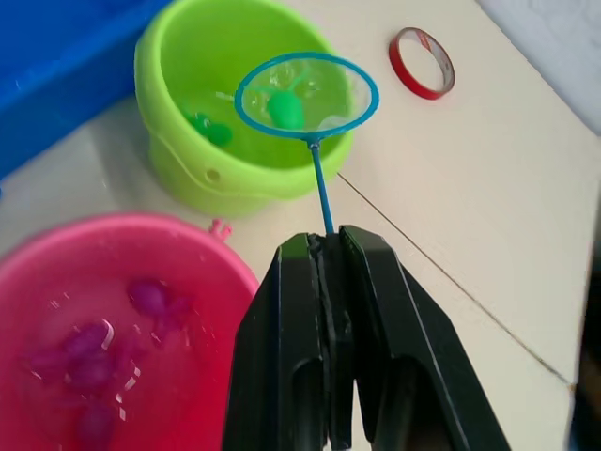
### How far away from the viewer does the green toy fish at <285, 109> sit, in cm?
18.4 centimeters.

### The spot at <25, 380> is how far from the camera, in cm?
16.6 centimeters.

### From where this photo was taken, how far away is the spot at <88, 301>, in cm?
18.6 centimeters.

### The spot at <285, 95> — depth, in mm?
189 millimeters.

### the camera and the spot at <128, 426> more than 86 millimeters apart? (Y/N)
Y.

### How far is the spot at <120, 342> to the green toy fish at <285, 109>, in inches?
5.8 inches.

